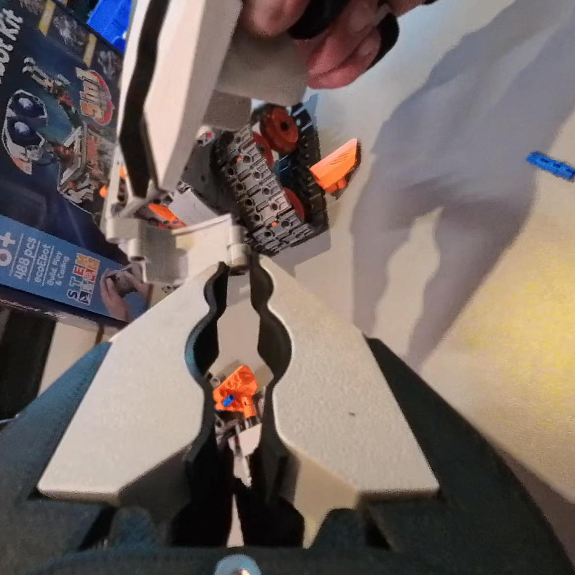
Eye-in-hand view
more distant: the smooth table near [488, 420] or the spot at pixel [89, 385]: The smooth table near [488, 420]
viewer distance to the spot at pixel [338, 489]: 6.4 cm
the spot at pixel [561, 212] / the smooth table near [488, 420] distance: 10.4 cm
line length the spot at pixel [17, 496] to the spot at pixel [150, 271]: 11.2 cm
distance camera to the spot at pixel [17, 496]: 5.6 cm
